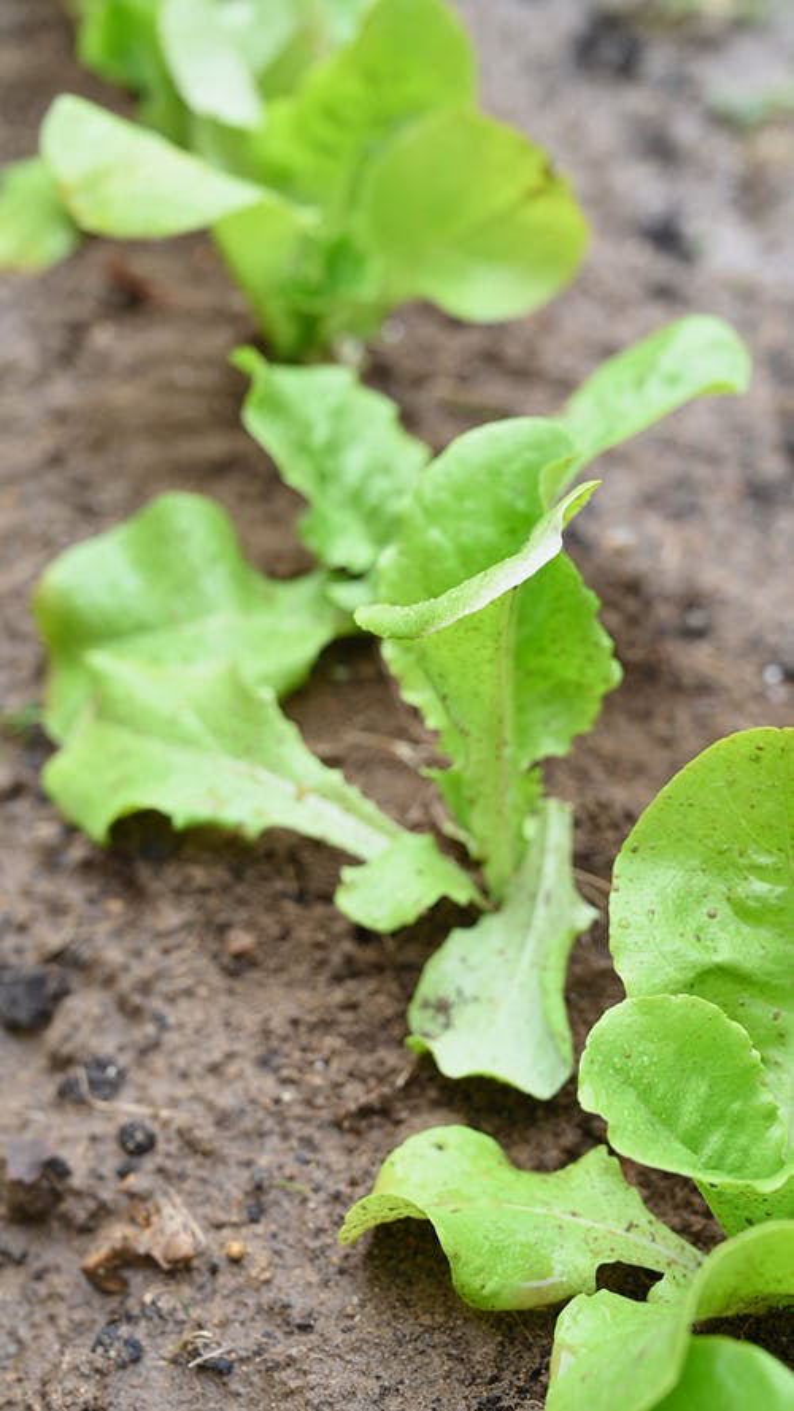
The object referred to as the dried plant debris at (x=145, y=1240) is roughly 0.022m long.
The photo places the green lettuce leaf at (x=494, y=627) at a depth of 0.404m.
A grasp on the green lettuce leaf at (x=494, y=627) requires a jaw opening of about 0.045m.
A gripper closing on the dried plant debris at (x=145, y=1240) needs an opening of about 0.015m.
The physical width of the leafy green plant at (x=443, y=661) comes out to 0.128m.
